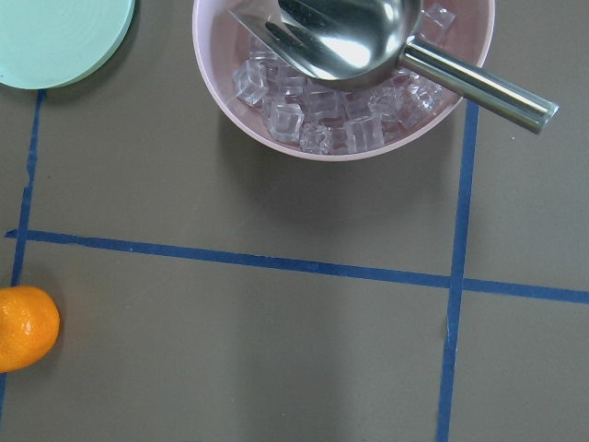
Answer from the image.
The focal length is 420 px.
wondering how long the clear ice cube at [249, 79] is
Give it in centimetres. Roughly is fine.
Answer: 4 cm.
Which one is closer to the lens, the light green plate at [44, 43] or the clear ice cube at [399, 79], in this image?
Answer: The clear ice cube.
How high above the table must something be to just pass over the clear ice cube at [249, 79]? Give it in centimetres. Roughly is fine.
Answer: 6 cm.
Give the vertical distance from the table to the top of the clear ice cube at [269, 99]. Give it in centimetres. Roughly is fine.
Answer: 5 cm.
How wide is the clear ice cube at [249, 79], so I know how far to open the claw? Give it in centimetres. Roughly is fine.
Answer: 2 cm.
